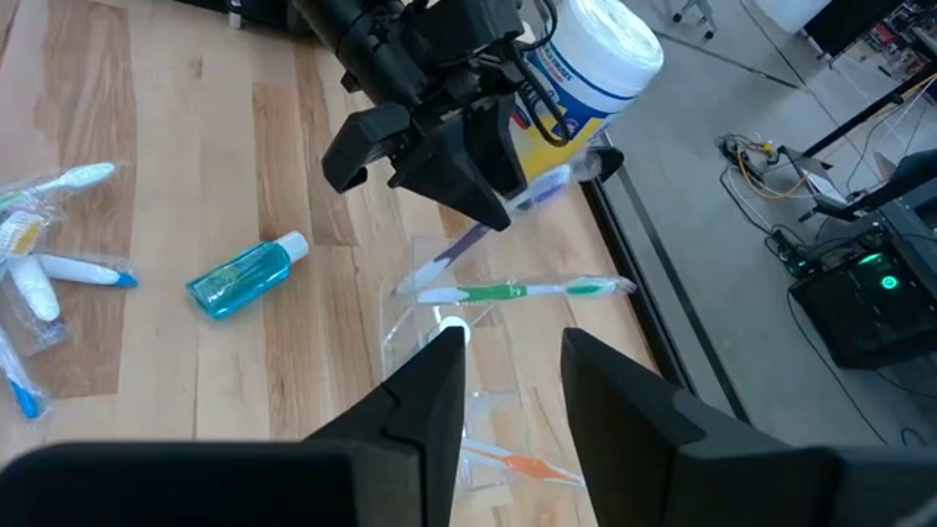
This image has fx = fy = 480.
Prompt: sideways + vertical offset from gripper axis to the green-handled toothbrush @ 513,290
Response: 2.2cm right / 8.4cm down

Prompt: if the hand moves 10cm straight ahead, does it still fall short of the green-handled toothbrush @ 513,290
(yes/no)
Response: yes

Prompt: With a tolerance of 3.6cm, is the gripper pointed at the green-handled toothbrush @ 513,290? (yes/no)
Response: no

